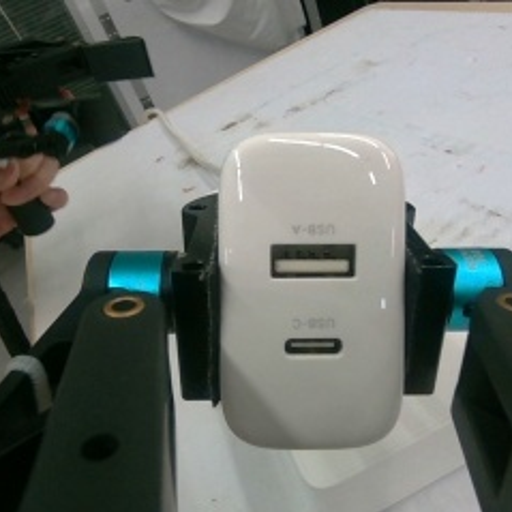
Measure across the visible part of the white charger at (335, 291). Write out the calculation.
Real span ≈ 3.3 cm
Endpoints: (223, 291), (403, 291)
Span in the image = 403 − 223 = 180 px
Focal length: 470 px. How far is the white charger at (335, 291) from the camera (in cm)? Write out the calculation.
Distance from the camera = focal length × real span / span in the image = 470 × 3.3 / 180 = 8.6 cm
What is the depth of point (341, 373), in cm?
8.5
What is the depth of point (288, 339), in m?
0.085
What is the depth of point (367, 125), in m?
0.374
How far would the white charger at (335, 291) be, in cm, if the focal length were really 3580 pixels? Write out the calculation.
Distance from the camera = focal length × real span / span in the image = 3580 × 3.3 / 180 = 65.6 cm
